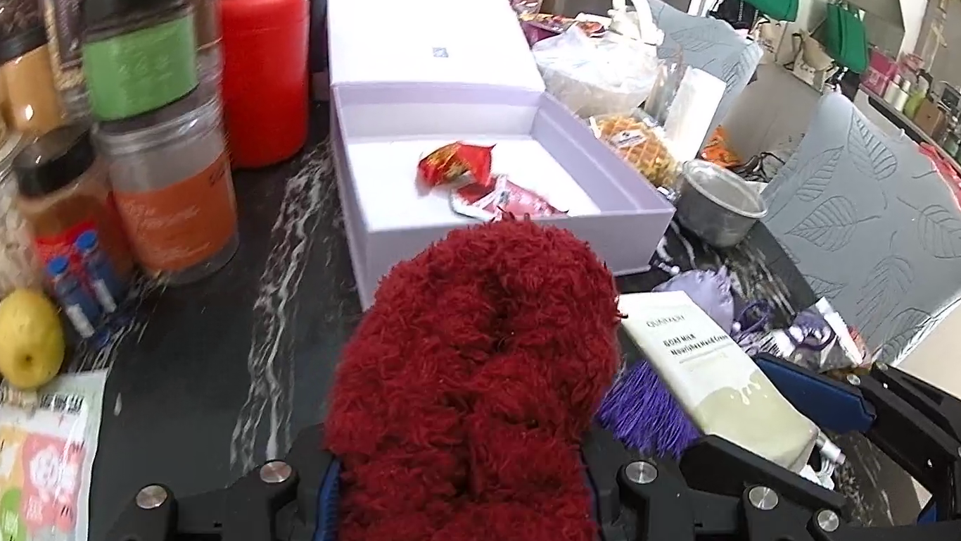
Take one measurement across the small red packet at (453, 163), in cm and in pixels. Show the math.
True size ≈ 5.9 cm
Endpoints: (418, 165), (490, 162)
Apparent size = √((490 - 418)² + (165 - 162)²) = 72 px
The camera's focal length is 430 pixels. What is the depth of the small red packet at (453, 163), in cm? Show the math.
Depth = focal length · true size / apparent size = 430 · 5.9 / 72 = 35.2 cm
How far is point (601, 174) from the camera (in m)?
0.356
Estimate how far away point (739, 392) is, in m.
0.112
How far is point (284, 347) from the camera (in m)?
0.223
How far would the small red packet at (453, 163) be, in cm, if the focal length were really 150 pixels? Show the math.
Depth = focal length · true size / apparent size = 150 · 5.9 / 72 = 12.3 cm
